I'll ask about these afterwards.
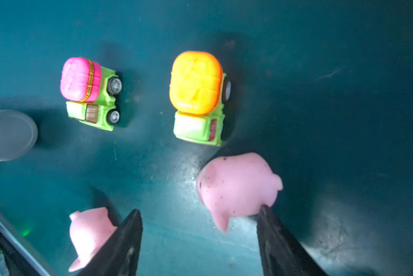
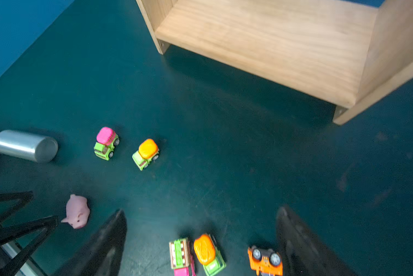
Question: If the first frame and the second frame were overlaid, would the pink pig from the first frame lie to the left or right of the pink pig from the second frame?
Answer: Right.

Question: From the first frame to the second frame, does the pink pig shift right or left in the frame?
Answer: Left.

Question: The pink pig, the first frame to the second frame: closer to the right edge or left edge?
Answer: Left edge.

